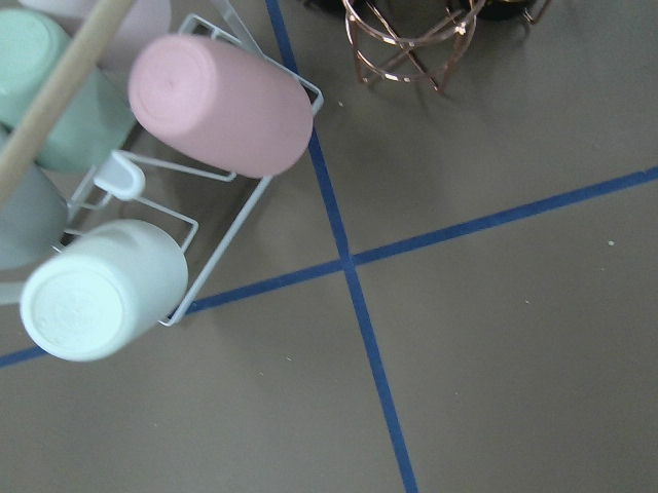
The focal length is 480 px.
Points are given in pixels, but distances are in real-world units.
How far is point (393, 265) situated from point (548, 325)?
12.7cm

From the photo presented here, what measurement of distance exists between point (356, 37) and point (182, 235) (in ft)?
0.693

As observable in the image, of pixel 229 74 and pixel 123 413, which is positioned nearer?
pixel 229 74

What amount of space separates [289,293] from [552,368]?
21.3 centimetres

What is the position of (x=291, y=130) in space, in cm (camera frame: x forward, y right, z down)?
(29.8, -2.4, -7.4)

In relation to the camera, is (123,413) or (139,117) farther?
(123,413)

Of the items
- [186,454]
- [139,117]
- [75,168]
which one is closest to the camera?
[139,117]

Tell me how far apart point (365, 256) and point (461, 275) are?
0.076 m

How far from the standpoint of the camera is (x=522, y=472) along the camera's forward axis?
0.371 meters

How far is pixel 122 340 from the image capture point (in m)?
0.242

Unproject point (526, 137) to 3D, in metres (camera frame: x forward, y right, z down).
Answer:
(0.368, 0.152, -0.087)

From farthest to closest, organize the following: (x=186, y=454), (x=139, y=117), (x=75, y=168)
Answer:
(x=186, y=454)
(x=75, y=168)
(x=139, y=117)

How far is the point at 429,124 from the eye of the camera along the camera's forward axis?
0.376 meters

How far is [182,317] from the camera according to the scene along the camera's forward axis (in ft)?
1.303

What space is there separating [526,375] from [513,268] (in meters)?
0.083

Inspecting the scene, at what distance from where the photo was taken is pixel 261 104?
0.859ft

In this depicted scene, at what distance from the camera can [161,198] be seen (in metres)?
0.397

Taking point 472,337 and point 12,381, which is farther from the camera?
point 12,381

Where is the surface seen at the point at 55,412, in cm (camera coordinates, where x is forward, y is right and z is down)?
(40.9, -23.5, 14.0)

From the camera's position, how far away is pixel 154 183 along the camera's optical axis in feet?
1.305

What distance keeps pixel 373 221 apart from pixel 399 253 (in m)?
0.032

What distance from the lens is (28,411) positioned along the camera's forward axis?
1.350 ft

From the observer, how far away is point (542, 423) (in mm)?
369
